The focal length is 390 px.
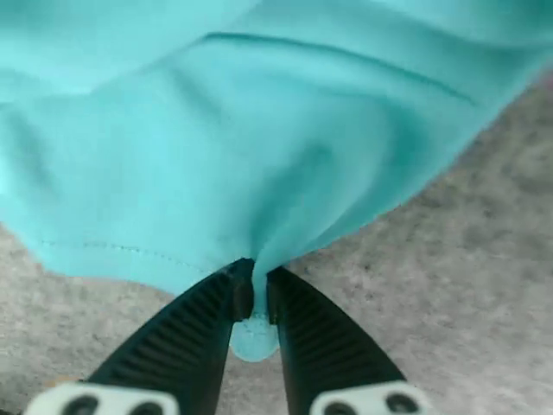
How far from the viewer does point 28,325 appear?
16.3 centimetres

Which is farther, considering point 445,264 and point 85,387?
point 445,264

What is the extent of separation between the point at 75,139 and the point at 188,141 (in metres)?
0.035

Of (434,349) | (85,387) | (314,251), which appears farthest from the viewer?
(434,349)

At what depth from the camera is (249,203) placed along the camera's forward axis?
0.370 feet

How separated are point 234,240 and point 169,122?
4.0 cm

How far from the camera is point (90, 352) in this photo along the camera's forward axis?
0.169 meters

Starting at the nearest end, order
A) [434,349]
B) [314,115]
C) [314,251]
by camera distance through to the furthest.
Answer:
[314,115] < [314,251] < [434,349]

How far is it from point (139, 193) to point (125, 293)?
4.5cm

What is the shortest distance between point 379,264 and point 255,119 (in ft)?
0.198

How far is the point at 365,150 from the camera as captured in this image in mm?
98

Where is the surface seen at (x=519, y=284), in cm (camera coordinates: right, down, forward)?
(7.3, 2.4, 12.2)

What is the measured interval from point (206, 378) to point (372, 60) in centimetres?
8.0

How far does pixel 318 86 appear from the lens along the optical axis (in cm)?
9.2

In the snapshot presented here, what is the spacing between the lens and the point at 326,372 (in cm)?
8.5

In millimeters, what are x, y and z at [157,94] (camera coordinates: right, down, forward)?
(-33, -29, 101)

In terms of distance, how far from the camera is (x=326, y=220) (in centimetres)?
10.8

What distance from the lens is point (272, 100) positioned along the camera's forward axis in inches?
3.79

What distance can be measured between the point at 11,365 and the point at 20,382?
0.015m

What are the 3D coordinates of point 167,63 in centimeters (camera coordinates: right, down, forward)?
(-2.9, -3.6, 9.7)

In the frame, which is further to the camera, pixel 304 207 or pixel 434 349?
pixel 434 349

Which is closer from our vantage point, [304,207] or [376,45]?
[376,45]

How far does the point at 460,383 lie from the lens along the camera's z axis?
0.154 m
